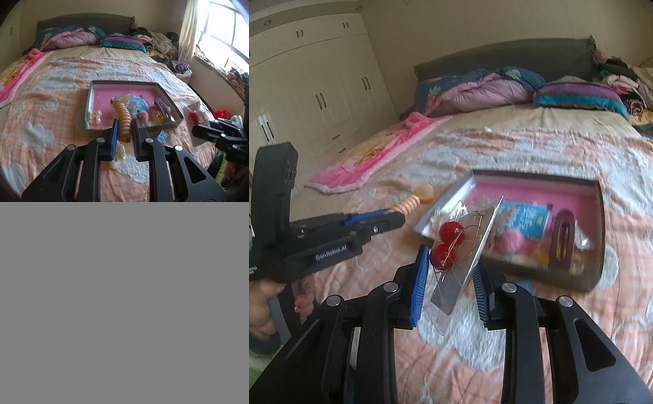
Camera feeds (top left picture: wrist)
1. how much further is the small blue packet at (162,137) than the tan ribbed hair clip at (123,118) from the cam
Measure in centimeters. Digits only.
12.0
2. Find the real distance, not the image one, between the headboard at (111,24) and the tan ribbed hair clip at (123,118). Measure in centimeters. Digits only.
205.7
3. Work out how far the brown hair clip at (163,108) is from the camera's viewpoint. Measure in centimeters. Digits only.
30.2
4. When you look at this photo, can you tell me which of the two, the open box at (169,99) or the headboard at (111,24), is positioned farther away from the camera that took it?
headboard
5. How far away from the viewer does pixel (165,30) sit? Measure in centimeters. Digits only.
170.5
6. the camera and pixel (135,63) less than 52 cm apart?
No.
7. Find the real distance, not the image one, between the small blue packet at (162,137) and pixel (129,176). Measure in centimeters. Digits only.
13.8
